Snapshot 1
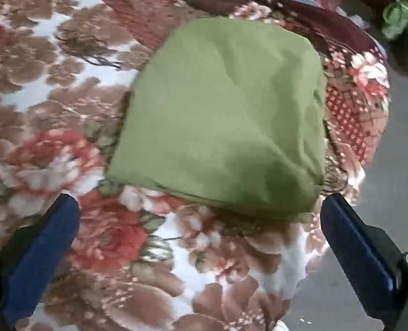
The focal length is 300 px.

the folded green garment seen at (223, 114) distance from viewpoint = 45.8 cm
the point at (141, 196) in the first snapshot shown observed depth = 45.3 cm
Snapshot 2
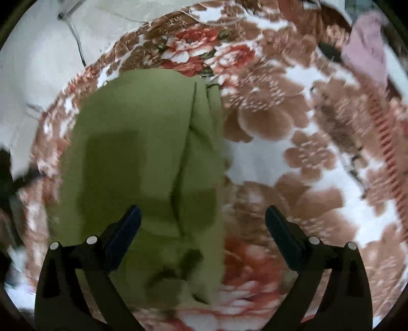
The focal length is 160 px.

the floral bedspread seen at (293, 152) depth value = 20.0 cm
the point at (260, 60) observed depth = 27.9 cm
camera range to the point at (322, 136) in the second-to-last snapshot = 45.6 cm
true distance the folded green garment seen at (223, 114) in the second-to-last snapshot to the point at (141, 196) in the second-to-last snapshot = 17.9 cm
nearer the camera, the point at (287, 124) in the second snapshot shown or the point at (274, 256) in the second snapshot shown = The point at (274, 256) in the second snapshot shown
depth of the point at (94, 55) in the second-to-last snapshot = 59.6 cm
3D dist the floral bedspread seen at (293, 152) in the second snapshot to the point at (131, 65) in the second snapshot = 53.6 cm
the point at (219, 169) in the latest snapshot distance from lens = 20.5 cm
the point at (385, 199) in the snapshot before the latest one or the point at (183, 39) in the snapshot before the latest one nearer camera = The point at (183, 39) in the snapshot before the latest one
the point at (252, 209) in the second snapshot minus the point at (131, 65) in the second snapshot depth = -22.9 cm
